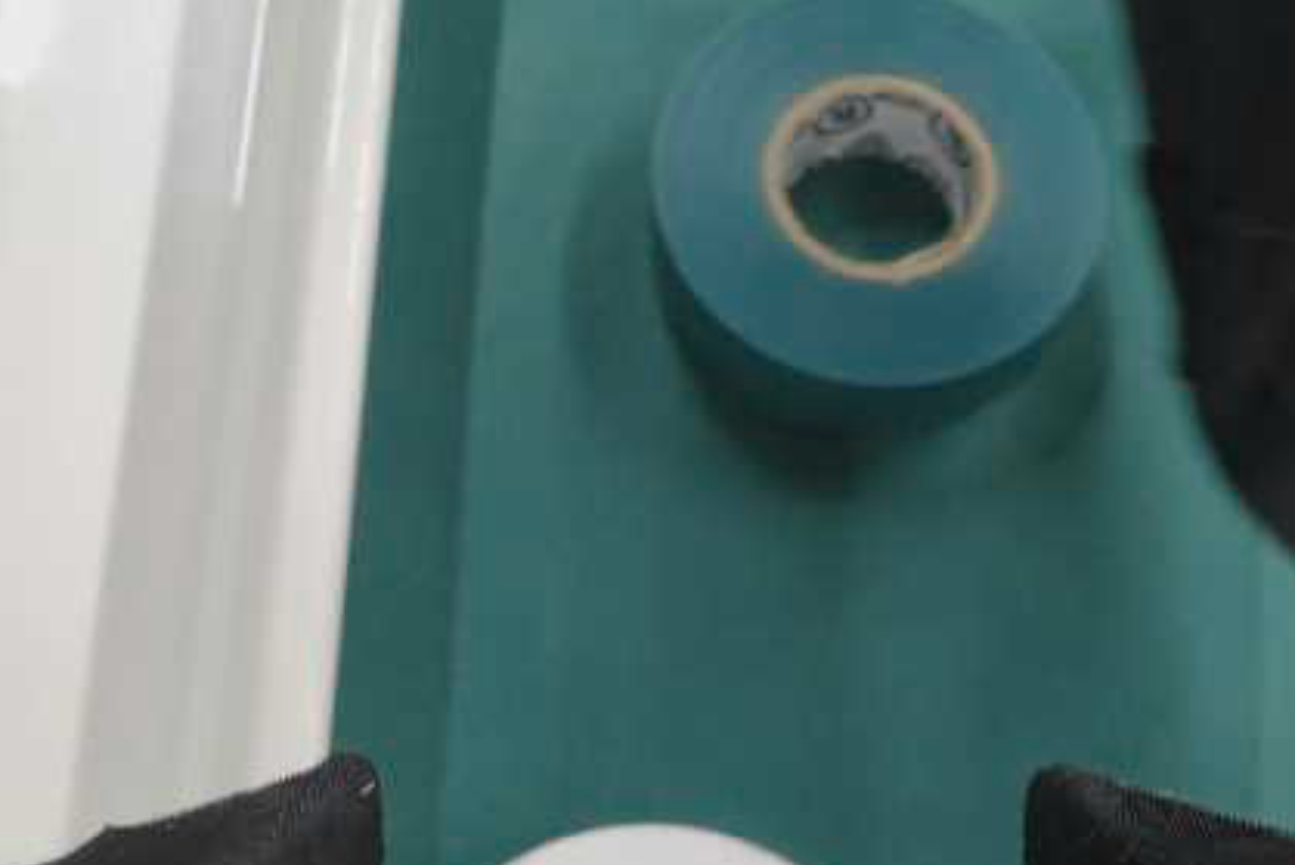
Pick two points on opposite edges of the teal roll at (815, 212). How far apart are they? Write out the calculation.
True size ~ 7.1 cm
Edge pixels: (655, 212), (1104, 212)
Apparent size = 1104 - 655 = 449 px
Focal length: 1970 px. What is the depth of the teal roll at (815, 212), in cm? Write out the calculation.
Distance from the camera = focal length * true size / apparent size = 1970 * 7.1 / 449 = 31.2 cm
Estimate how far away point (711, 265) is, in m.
0.305
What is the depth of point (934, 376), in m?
0.301
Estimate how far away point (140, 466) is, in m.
0.304
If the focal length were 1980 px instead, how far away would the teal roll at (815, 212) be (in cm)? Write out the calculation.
Distance from the camera = focal length * true size / apparent size = 1980 * 7.1 / 449 = 31.3 cm
